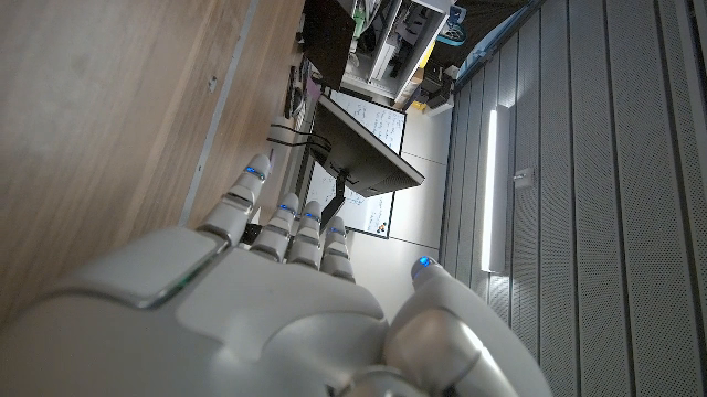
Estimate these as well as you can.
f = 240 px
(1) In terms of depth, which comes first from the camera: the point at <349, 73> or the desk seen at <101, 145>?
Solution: The desk seen at <101, 145>
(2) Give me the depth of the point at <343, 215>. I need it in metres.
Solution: 2.136 metres
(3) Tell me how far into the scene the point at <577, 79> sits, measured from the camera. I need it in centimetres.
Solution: 147.5 centimetres
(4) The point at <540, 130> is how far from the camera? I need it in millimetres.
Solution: 1662 millimetres
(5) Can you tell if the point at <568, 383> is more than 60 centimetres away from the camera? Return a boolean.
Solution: True
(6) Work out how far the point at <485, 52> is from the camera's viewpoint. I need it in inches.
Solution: 96.7 inches
